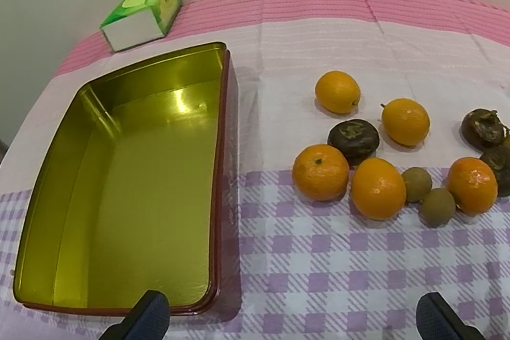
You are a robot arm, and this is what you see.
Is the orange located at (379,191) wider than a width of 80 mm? no
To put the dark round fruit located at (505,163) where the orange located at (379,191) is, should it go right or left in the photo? left
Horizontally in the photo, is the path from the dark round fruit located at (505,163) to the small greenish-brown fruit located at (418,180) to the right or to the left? left
